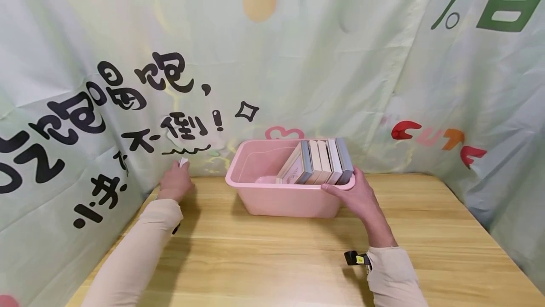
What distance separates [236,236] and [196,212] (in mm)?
174

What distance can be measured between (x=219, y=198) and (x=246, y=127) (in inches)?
11.15

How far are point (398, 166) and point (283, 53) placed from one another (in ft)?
1.818

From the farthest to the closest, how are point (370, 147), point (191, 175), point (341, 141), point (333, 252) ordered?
point (191, 175) > point (370, 147) > point (341, 141) > point (333, 252)

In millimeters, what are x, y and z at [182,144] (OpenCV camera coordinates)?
(-285, -34, 658)

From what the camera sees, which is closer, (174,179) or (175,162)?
(174,179)

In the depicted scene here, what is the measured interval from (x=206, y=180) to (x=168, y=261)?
0.324 meters

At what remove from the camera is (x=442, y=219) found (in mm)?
530

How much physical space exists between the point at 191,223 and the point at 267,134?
0.381 metres

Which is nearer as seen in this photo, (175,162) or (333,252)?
(333,252)

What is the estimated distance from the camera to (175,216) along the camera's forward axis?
0.424 m

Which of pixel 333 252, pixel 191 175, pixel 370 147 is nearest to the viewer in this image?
pixel 333 252

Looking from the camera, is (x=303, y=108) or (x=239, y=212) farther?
(x=239, y=212)

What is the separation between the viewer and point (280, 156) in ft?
2.240

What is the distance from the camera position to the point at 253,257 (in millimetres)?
504

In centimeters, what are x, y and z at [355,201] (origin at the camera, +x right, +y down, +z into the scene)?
(17.7, 10.8, 40.9)

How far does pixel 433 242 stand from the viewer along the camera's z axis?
1.596ft

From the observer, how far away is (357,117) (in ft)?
1.765

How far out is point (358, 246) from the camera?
49.4 centimetres

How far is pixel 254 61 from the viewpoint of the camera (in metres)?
0.448

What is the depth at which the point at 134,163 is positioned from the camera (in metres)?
0.644

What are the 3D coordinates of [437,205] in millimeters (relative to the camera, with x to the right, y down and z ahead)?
(475, 162, 561)

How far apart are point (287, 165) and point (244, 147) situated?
0.499 feet
